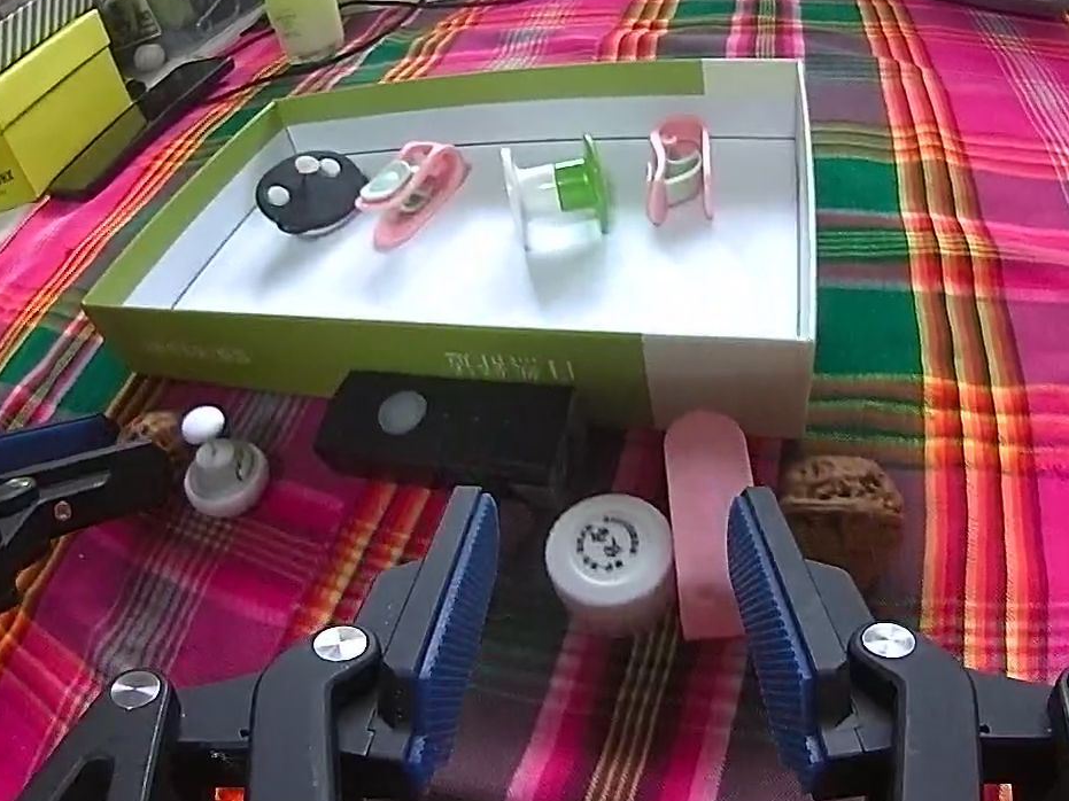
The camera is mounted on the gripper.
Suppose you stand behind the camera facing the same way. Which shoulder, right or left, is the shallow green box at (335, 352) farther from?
Right

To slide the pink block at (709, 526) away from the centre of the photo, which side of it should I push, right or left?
Left

